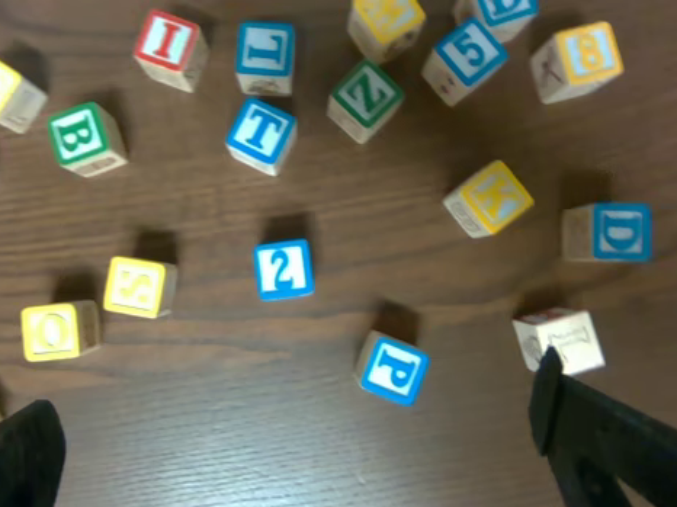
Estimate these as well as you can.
Q1. With the camera's leftward direction counted as positive, is the sideways correction the gripper needs to line up with the green-marked cube at (368,96) positive or negative?
A1. Negative.

Q2. If the block at (577,64) got shoved toward the green-marked cube at (368,96), would it move to the right from the camera's view?
A2. No.

Q3. Would shoving the block at (577,64) rightward bring it closer to the middle of the picture?
A3. No.

